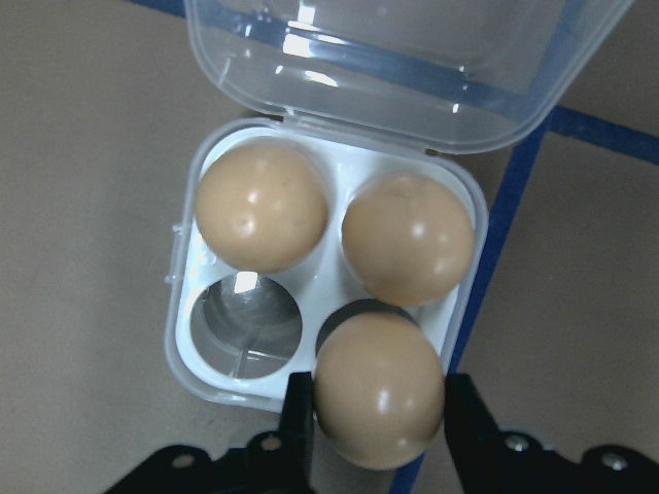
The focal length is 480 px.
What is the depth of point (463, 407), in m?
0.128
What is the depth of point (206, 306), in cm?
18.8
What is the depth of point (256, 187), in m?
0.138
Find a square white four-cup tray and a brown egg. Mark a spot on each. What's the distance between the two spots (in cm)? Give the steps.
Square white four-cup tray: at (197, 340), depth ≈ 17.8 cm
Brown egg: at (380, 389), depth ≈ 13.6 cm
Offset across the image ≈ 6.5 cm
Depth offset = 17.8 - 13.6 = 4.2 cm
Total distance = √(offset across the image² + depth offset²) = √(6.5² + 4.2²) = 7.7 cm
